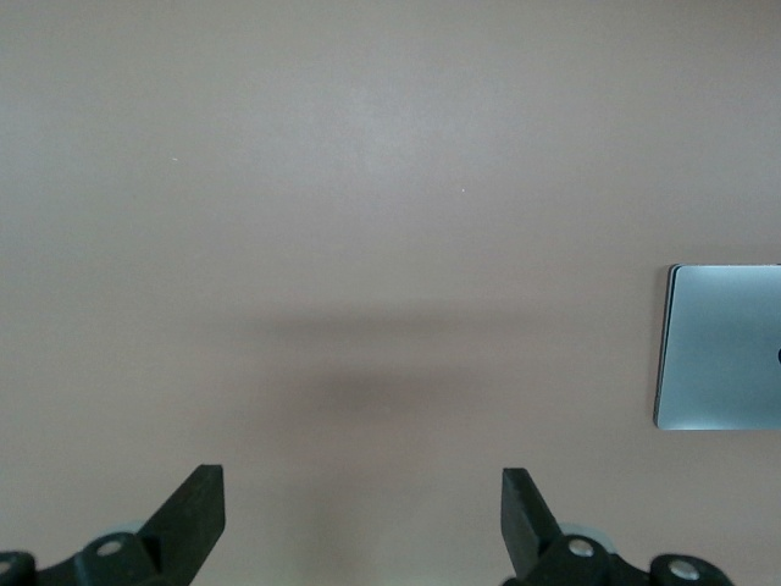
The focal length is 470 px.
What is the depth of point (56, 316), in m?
0.559
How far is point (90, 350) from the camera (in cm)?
56.8
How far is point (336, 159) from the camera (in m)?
0.531
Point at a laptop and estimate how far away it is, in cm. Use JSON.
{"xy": [720, 360], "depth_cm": 57.7}
